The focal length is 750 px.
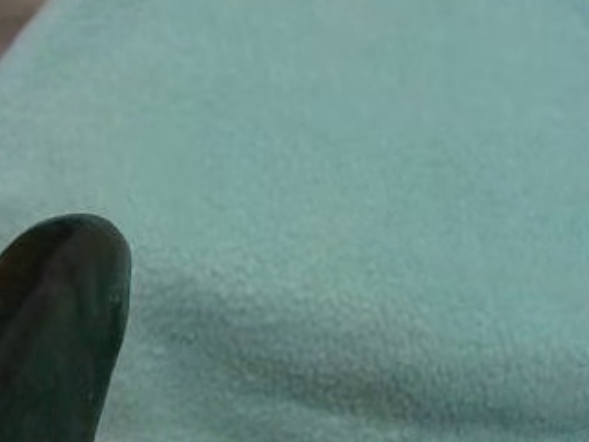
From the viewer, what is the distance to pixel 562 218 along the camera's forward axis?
0.228 m

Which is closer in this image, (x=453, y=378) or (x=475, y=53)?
(x=453, y=378)

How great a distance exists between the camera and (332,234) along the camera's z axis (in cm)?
21.0

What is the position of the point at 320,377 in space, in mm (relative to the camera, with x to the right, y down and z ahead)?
(7, 41, 195)

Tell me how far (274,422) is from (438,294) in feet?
0.185

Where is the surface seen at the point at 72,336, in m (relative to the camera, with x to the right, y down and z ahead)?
(-0.024, 0.012, 0.081)

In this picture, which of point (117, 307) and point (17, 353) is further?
point (117, 307)

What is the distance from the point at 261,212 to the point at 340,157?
33 millimetres

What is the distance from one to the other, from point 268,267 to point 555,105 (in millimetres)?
128

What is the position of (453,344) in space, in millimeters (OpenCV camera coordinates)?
(43, 33, 198)

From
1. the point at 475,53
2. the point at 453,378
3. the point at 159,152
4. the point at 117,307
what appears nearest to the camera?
the point at 117,307

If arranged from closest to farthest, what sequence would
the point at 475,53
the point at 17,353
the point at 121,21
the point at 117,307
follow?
the point at 17,353
the point at 117,307
the point at 121,21
the point at 475,53

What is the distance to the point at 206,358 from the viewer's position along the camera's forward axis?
19.4cm

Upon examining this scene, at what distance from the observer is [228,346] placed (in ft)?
0.635

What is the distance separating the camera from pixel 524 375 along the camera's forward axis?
0.648 feet

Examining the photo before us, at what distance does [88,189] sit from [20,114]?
34 mm

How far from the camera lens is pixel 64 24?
0.241 meters

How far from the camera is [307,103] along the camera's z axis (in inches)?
9.42

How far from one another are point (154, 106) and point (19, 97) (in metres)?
0.039

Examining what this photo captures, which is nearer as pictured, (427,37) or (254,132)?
(254,132)

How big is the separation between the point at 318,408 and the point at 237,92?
4.01 inches

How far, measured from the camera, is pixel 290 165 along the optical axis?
22.2 cm

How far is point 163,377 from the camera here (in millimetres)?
193
